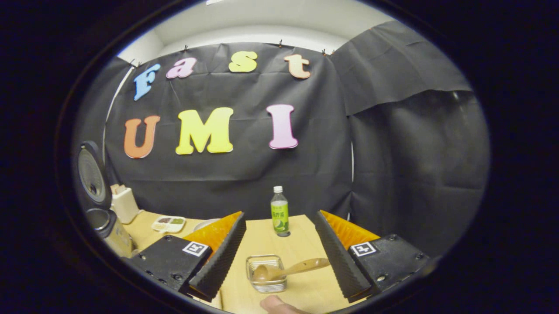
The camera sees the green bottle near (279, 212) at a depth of 0.460 m.
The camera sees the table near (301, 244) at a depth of 0.400 m.
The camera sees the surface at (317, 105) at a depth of 0.832 m.
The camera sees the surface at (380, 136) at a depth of 0.636 m.
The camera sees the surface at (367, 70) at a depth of 0.582 m.
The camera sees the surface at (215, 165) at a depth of 0.707 m.
